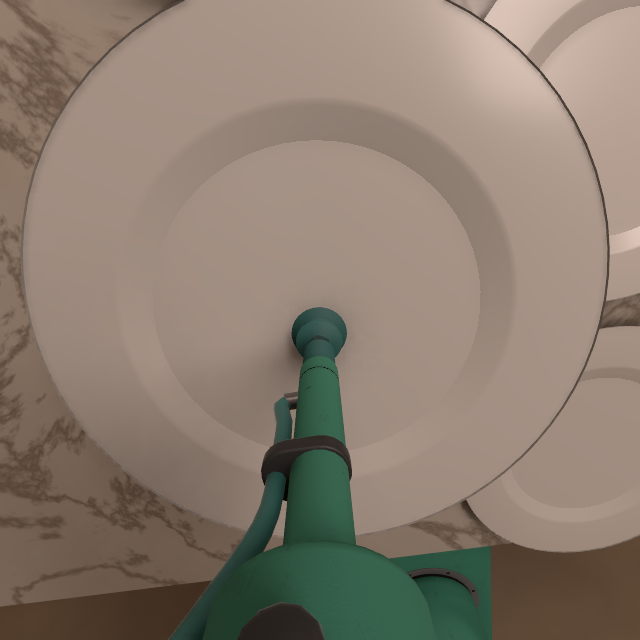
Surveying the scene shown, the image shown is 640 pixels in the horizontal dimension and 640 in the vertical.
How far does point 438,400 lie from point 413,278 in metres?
0.082

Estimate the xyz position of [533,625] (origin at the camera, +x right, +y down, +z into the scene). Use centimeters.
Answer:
(76.8, 109.9, 138.0)

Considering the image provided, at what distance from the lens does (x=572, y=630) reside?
134.7cm

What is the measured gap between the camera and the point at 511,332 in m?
0.220

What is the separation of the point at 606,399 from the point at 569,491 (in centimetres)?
13.4

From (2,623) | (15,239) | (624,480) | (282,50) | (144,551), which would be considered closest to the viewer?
(282,50)

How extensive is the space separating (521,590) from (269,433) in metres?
1.785

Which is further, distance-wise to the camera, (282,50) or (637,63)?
(637,63)

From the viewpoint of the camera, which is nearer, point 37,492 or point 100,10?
point 100,10

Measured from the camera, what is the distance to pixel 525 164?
190mm

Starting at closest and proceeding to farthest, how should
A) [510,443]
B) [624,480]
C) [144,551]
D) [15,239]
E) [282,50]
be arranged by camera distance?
[282,50] < [510,443] < [15,239] < [624,480] < [144,551]

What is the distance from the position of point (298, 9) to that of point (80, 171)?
0.127 meters

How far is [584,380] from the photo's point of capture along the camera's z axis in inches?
17.09

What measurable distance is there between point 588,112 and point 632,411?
0.336 metres

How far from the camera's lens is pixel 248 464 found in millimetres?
251

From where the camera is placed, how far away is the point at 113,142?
18.5 centimetres

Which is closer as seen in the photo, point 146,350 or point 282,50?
point 282,50

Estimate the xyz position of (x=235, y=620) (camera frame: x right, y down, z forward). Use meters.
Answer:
(-0.014, 0.048, 0.062)

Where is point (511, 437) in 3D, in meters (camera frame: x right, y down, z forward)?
(0.121, 0.074, 0.243)

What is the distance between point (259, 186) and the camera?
0.200 metres

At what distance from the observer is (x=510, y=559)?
161.7 cm

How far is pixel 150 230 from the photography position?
0.203 meters

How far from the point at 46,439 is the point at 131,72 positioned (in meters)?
0.454
